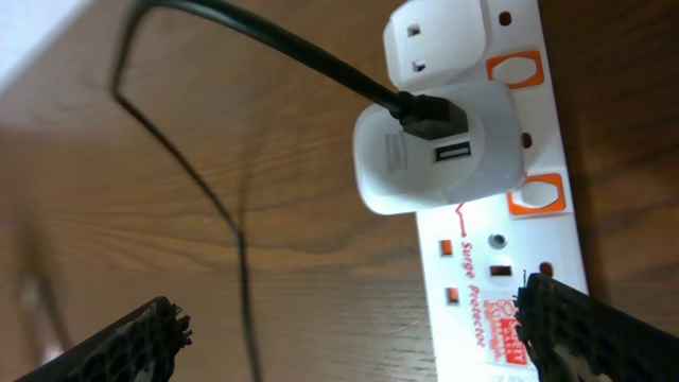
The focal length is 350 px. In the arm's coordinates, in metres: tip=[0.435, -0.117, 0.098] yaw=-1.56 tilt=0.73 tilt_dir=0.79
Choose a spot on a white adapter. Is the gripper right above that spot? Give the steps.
White adapter: pixel (435, 159)
Going straight down, the gripper lands at: (429, 272)
Error right in the image ~ 0.014 m
Error up in the image ~ 0.049 m
Image right, in the arm's axes = (cos(yaw), sin(yaw)) = (cos(-1.56), sin(-1.56)) = (0.011, -1.000)
Image up, in the arm's axes = (-sin(yaw), cos(yaw)) = (1.000, 0.011)
Move = error right * image right + error up * image up = 0.014 * (0.011, -1.000) + 0.049 * (1.000, 0.011) = (0.049, -0.013) m
Target = tip + move = (0.435, -0.117) + (0.049, -0.013) = (0.484, -0.130) m
Distance to move = sqrt(0.049**2 + (-0.013)**2) = 0.051 m
Lined up (within 0.02 m)? 0.051 >= 0.02, so no
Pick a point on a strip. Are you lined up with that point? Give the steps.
Strip: pixel (483, 297)
Going straight down, the gripper lands at: (429, 272)
Error right in the image ~ 0.025 m
Error up in the image ~ -0.009 m
Image right, in the arm's axes = (cos(yaw), sin(yaw)) = (cos(-1.56), sin(-1.56)) = (0.011, -1.000)
Image up, in the arm's axes = (-sin(yaw), cos(yaw)) = (1.000, 0.011)
Move = error right * image right + error up * image up = 0.025 * (0.011, -1.000) + (-0.009) * (1.000, 0.011) = (-0.009, -0.025) m
Target = tip + move = (0.435, -0.117) + (-0.009, -0.025) = (0.426, -0.142) m
Distance to move = sqrt((-0.009)**2 + (-0.025)**2) = 0.027 m
Lined up (within 0.02 m)? 0.027 >= 0.02, so no
